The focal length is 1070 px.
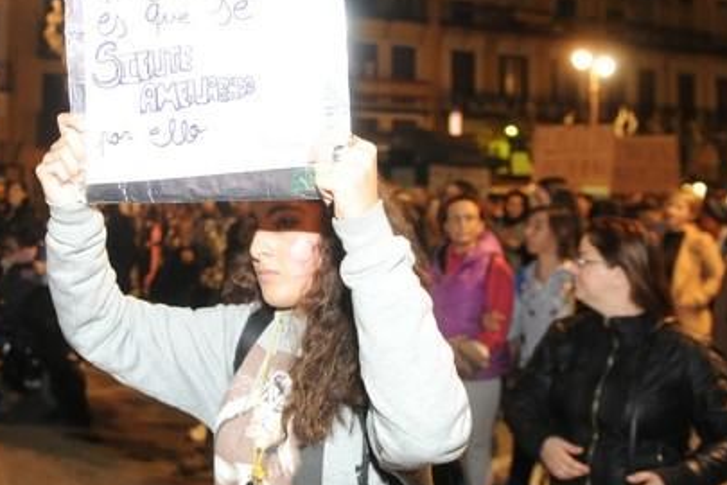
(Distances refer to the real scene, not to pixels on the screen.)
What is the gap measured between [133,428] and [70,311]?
635 cm

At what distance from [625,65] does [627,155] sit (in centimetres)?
3320

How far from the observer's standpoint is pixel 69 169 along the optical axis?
2.33 meters

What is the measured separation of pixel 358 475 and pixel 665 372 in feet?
5.86

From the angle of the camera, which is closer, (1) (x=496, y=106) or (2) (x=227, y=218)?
(2) (x=227, y=218)

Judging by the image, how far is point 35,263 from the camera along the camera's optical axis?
352 inches

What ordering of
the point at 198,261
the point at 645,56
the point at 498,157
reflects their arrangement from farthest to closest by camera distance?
1. the point at 645,56
2. the point at 498,157
3. the point at 198,261

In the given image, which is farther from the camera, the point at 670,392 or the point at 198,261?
the point at 198,261

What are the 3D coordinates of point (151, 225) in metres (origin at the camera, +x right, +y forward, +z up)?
(-2.67, 13.31, 0.21)

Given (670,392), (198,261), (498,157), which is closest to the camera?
(670,392)

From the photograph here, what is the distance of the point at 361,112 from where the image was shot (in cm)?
3927

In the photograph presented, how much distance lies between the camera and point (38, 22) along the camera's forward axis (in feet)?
104

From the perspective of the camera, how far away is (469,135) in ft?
136

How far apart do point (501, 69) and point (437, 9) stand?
397cm

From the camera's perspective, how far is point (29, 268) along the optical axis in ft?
29.4

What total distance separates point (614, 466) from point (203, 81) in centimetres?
215

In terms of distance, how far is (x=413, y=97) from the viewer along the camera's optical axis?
4084 centimetres

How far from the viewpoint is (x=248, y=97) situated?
210 centimetres

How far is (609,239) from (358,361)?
1.90 m

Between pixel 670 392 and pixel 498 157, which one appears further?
pixel 498 157

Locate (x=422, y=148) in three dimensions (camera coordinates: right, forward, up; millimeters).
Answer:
(1704, 31428, 2760)

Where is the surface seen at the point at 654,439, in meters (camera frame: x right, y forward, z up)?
(0.93, 3.67, -0.63)

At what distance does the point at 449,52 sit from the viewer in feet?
139
